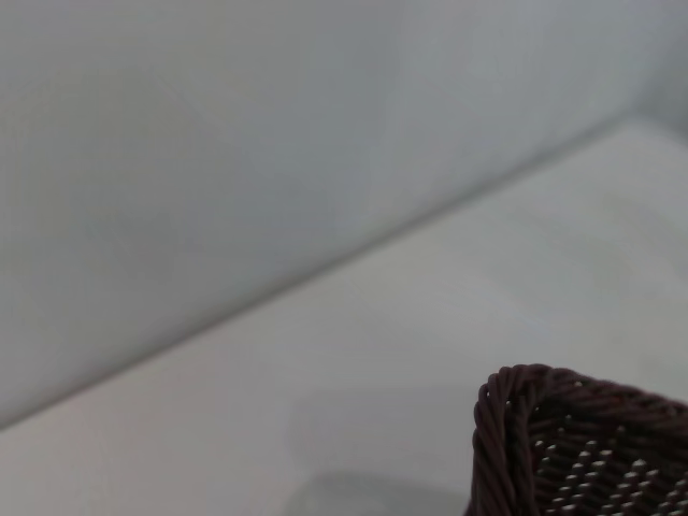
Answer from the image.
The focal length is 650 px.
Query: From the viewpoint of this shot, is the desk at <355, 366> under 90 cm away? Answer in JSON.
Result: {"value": true}
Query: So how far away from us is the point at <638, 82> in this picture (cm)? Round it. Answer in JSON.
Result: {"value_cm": 64}
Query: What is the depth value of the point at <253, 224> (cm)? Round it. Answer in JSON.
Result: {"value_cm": 37}
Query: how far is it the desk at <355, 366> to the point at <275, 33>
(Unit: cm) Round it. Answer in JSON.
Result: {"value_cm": 20}
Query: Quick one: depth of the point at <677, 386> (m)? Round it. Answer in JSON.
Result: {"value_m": 0.41}
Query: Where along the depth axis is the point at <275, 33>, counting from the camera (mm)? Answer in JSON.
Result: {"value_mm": 301}
